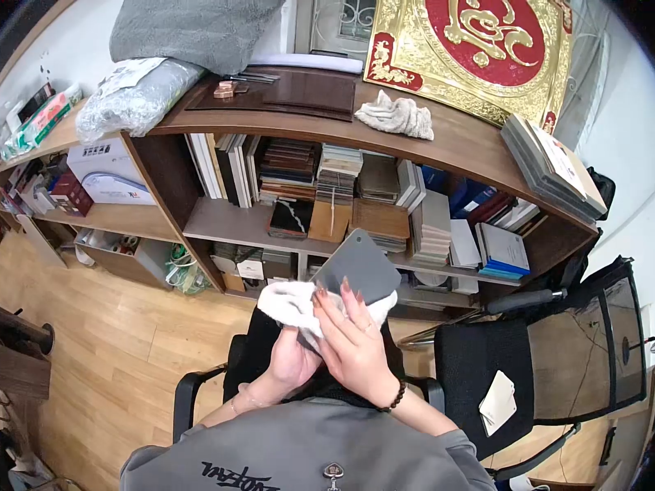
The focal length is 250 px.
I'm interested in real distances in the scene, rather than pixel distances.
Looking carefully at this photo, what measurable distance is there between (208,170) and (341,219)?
0.38 meters

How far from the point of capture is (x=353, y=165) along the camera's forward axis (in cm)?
61.2

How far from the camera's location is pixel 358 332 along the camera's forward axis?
0.908 feet

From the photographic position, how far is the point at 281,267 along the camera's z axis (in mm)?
905

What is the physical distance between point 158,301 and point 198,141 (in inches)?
35.68

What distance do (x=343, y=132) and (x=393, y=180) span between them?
379 mm

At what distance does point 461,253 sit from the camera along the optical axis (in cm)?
67.3

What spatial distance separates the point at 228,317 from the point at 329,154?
0.84 m

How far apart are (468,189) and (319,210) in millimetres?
462

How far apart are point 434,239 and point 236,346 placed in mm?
606

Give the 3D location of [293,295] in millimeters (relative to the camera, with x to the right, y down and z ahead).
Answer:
(-36, 53, 263)

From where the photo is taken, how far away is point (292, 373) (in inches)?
10.91

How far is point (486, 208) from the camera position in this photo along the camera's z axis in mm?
673

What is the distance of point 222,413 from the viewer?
0.27 metres

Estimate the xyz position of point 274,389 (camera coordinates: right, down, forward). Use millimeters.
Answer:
(-65, 179, 271)

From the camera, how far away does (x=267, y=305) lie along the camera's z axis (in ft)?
0.83

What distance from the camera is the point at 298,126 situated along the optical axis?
35.0 centimetres

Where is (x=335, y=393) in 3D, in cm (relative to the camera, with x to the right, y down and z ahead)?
(1.4, 23.2, 34.5)
